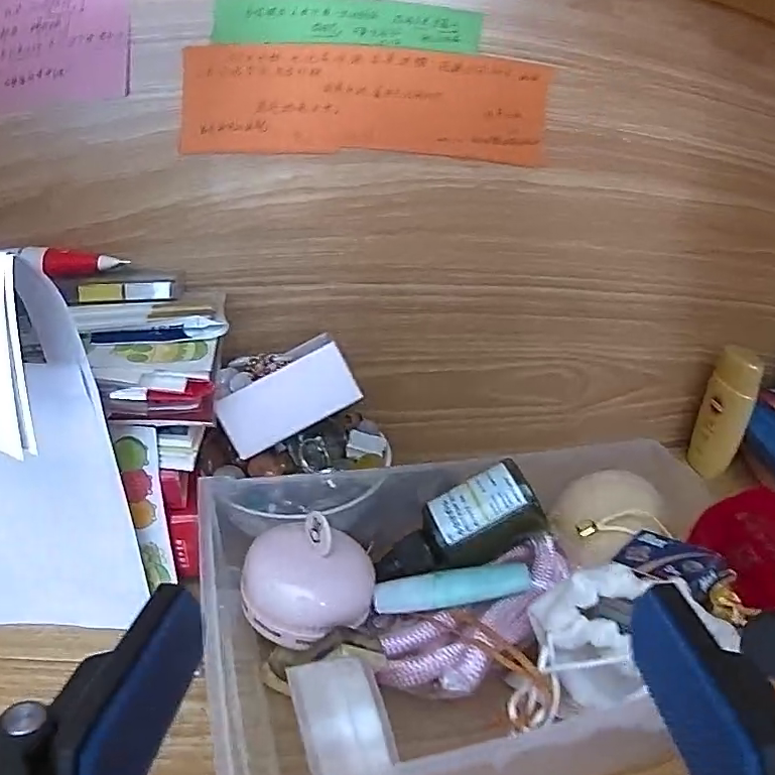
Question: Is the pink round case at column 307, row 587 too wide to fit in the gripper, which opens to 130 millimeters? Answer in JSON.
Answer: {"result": false}

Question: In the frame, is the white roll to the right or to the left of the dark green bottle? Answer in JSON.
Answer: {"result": "left"}

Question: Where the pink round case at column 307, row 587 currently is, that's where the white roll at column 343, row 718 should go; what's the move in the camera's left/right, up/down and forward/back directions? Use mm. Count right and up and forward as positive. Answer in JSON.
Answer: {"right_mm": -22, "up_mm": 29, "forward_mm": 66}

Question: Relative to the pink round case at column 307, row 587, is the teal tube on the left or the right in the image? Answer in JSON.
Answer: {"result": "right"}

